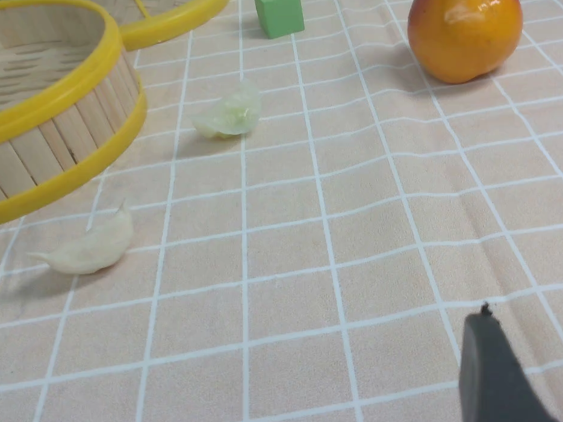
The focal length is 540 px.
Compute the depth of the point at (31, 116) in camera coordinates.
about 347 mm
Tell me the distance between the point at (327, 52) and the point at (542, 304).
about 298 mm
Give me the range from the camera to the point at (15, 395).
about 271 mm
